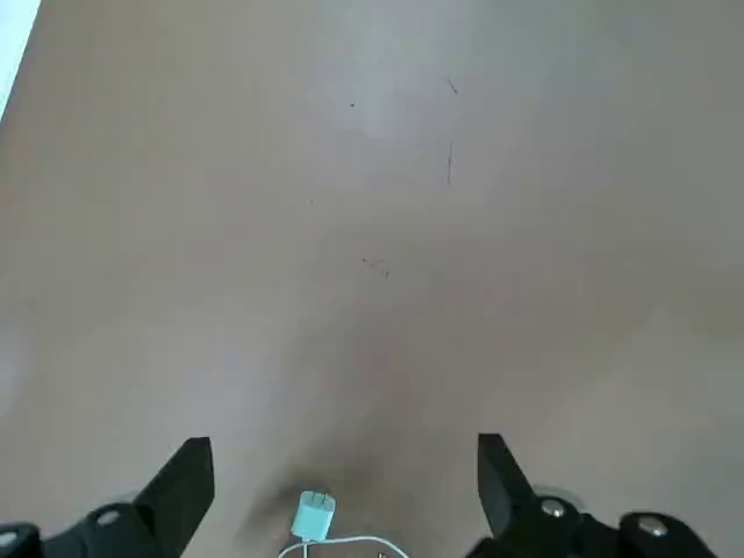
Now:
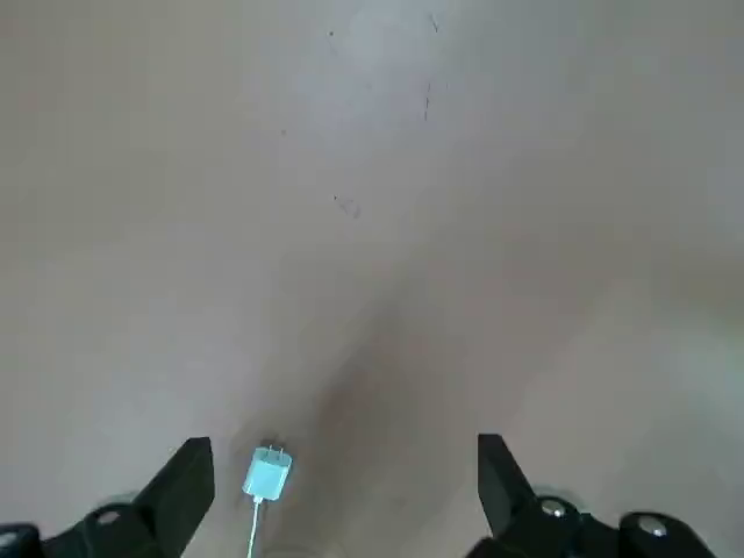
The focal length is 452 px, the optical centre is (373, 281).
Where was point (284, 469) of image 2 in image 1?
[329, 513]
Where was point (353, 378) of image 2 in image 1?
[391, 426]
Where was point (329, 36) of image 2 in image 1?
[350, 108]
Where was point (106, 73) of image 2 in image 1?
[146, 161]
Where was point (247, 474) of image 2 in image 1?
[294, 518]
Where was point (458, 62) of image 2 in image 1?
[479, 121]
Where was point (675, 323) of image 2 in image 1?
[718, 362]
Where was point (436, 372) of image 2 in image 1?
[471, 418]
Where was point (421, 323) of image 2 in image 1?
[454, 373]
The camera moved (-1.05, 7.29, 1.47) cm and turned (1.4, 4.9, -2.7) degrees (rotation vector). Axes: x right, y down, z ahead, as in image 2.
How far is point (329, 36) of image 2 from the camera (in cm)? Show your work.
Same point in image 1: (350, 108)
Lens distortion: small
With the camera's turn undone = (350, 108) rotated by (-1.4, -4.9, 2.7) degrees = (319, 118)
Shift in y = 118 - 36 = 82 px
Pixels from centre = 118 - 281 = -163 px
Depth = (focal length * move down - pixels from centre * move ahead) / shift = (452 * 7.29 - (-163) * 1.47) / 82 = (3295.08 - (-239.61)) / 82 = 3534.69 / 82 = 43.1 cm
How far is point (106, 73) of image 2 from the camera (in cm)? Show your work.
Same point in image 1: (146, 161)
Lens distortion: small
With the camera's turn undone = (146, 161) rotated by (-1.4, -4.9, 2.7) degrees = (103, 155)
Shift in y = 155 - 73 = 82 px
Pixels from centre = 155 - 281 = -126 px
Depth = (focal length * move down - pixels from centre * move ahead) / shift = (452 * 7.29 - (-126) * 1.47) / 82 = (3295.08 - (-185.22)) / 82 = 3480.3 / 82 = 42.4 cm
